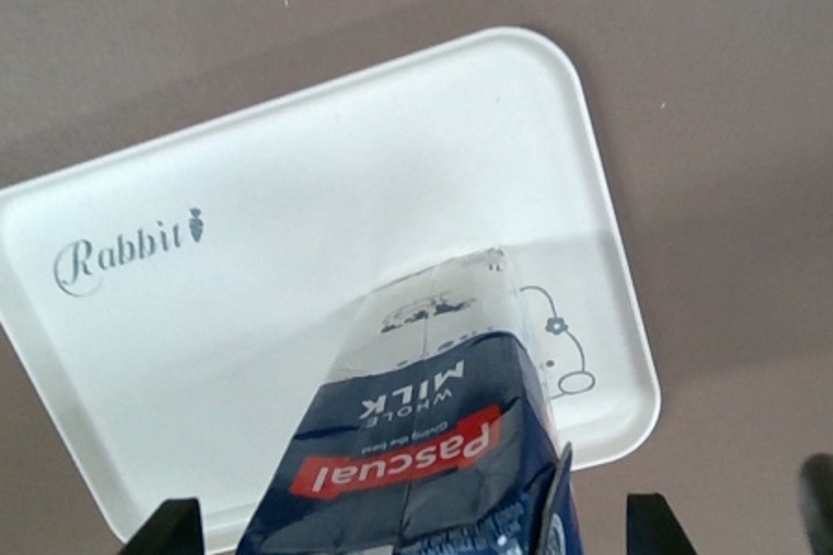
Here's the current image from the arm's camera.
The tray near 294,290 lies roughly 0.201 metres from the fingertips.
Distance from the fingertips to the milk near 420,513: 0.004 metres.
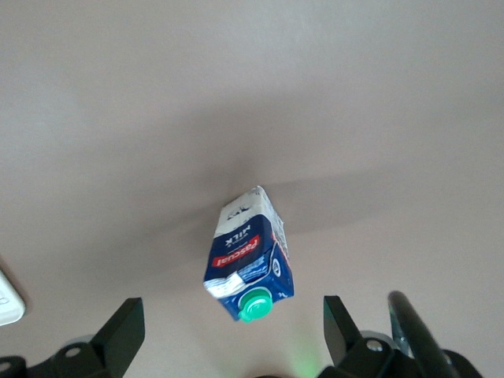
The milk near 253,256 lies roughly 0.133 metres from the fingertips.
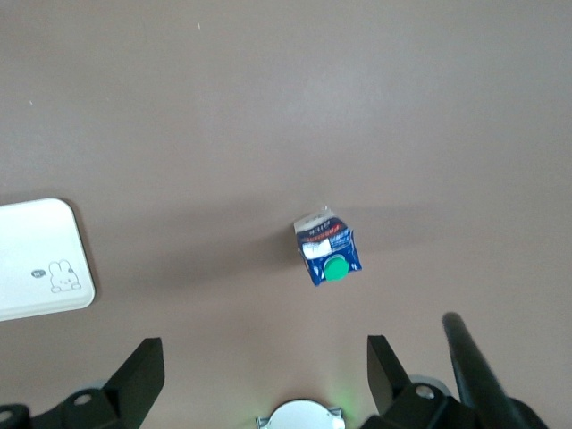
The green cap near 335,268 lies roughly 0.303 metres from the fingertips.
